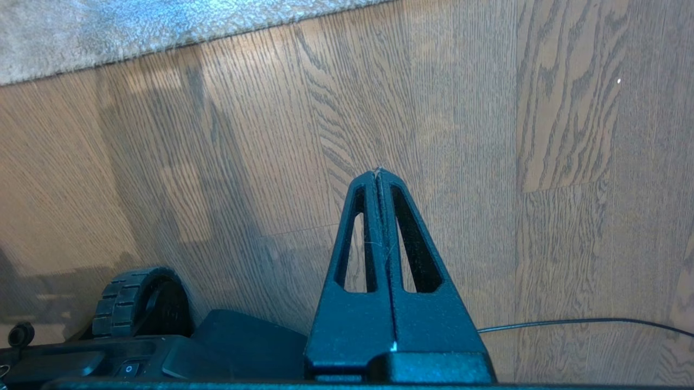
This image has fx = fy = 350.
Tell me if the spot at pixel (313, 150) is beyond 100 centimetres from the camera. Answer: No
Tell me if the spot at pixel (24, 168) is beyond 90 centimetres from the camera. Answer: No
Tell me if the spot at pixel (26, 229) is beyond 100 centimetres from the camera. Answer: No
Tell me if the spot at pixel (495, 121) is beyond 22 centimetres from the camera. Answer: Yes
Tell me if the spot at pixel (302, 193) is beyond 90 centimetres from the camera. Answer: No
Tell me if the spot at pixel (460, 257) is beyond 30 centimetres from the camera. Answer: Yes
